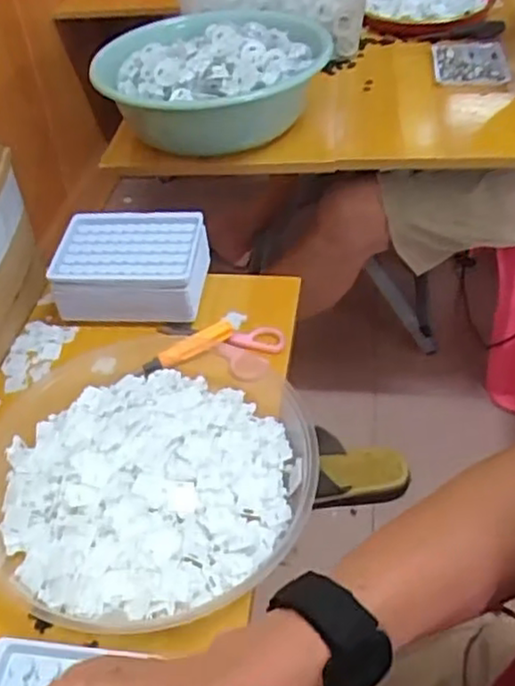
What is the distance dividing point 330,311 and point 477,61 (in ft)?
1.45

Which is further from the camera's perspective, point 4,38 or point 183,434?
point 4,38

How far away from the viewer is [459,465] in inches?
44.32

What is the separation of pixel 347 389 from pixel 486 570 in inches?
34.02

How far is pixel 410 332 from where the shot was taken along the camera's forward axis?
1221mm

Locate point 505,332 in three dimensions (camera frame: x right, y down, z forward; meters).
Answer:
(0.388, -0.017, 1.105)

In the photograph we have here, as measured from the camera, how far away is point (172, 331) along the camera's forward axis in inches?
24.97

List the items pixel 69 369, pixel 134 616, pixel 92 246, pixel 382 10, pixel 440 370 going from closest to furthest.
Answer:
1. pixel 134 616
2. pixel 69 369
3. pixel 92 246
4. pixel 382 10
5. pixel 440 370

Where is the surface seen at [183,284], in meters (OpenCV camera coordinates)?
(-0.064, -0.051, 0.594)

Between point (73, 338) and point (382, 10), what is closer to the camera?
point (73, 338)

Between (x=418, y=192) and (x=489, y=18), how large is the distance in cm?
38.0

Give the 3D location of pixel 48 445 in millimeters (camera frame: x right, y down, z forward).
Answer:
(-158, 77, 516)

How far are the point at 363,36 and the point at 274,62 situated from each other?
32.2cm

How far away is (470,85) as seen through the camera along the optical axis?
945 millimetres

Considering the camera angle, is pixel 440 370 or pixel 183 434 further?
pixel 440 370

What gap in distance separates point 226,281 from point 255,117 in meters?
0.24

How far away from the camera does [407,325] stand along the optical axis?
1.21 metres

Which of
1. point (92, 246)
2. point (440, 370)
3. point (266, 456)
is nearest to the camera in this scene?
point (266, 456)

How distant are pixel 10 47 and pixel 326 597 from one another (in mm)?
1120

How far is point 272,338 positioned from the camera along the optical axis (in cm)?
60.4

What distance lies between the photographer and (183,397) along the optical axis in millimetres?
534

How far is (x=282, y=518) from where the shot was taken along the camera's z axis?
469 mm

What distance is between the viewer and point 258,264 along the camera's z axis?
139.3cm
